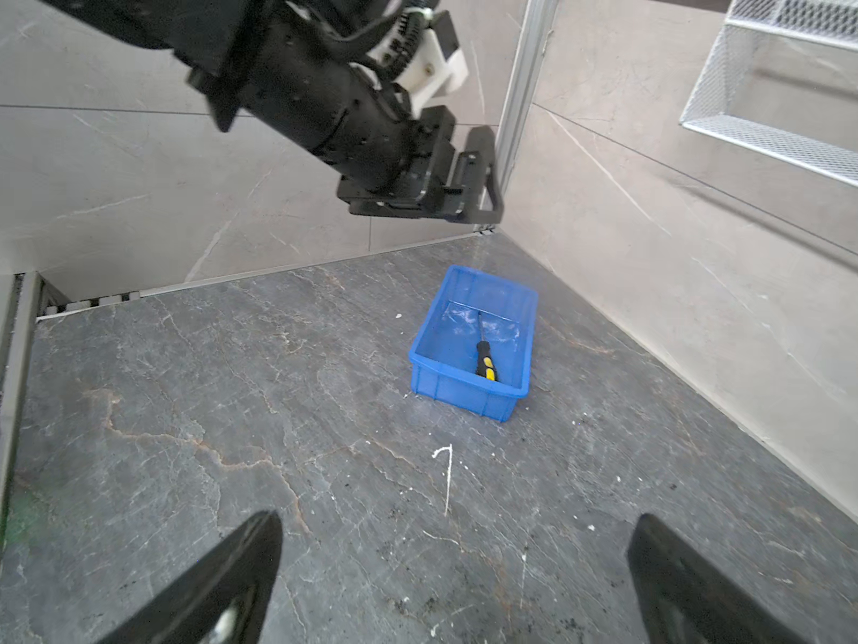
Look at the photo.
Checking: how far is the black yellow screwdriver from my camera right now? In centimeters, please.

The black yellow screwdriver sits about 45.3 centimetres away.

